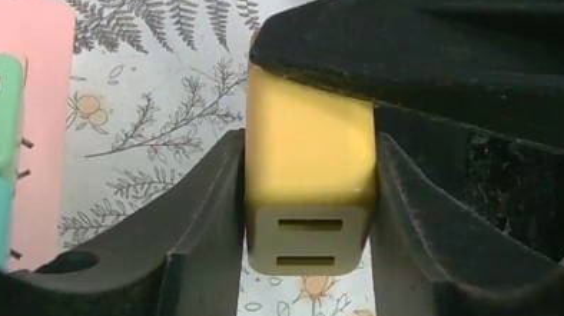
* **nearest pick (the yellow plug at 311,130, the pink power strip at 20,26):** the yellow plug
* **the yellow plug at 311,130 width:** 2.5 centimeters
